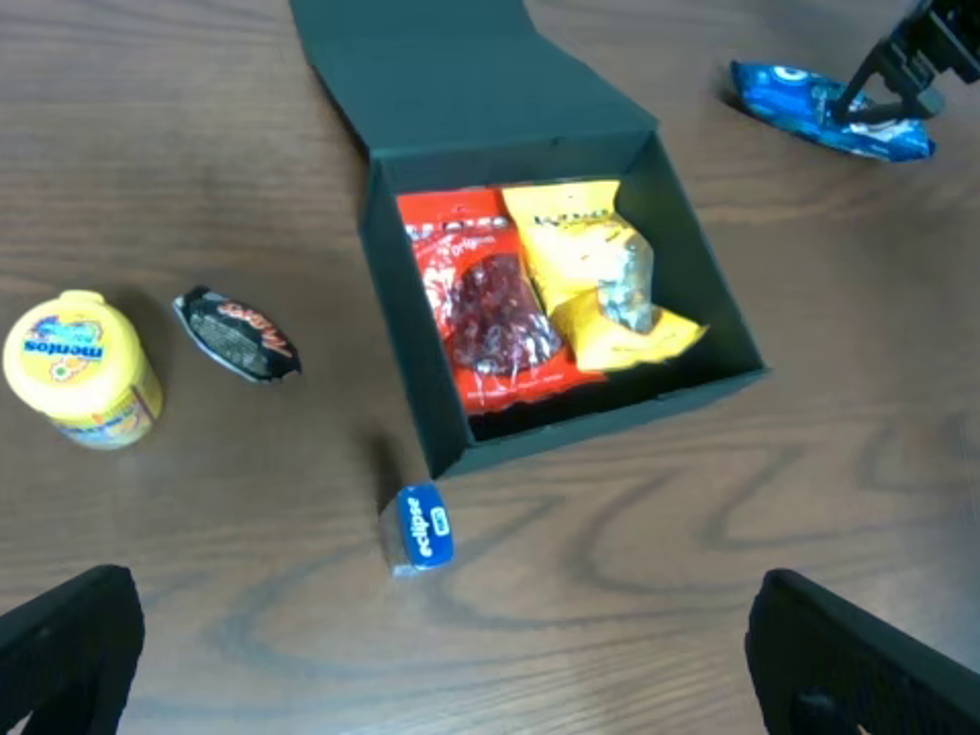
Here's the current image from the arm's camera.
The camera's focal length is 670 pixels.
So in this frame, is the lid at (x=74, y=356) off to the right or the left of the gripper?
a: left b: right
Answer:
a
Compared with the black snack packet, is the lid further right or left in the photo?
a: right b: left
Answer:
b
